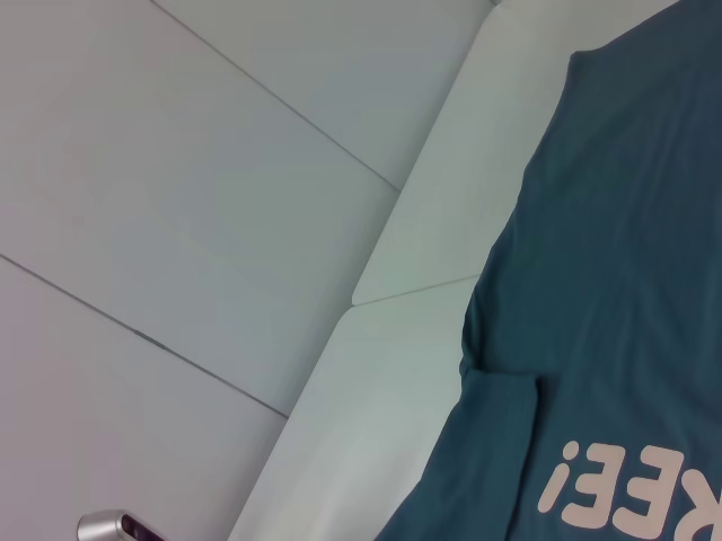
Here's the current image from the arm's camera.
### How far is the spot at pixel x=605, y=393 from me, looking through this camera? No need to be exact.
approximately 0.46 m

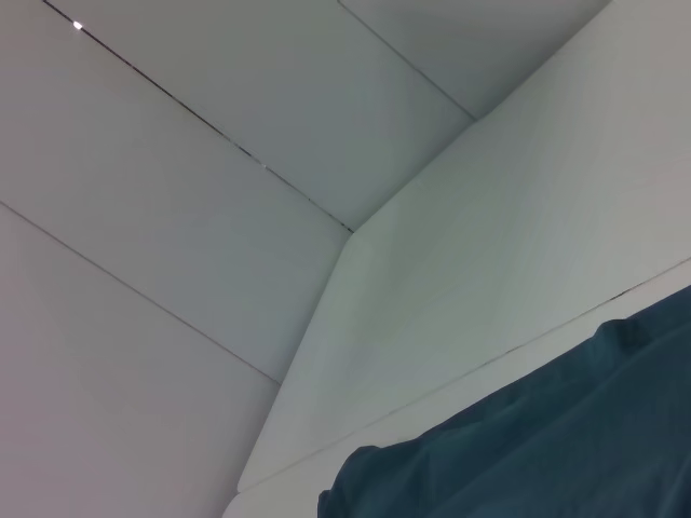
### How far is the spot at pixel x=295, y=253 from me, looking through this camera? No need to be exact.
approximately 1.31 m

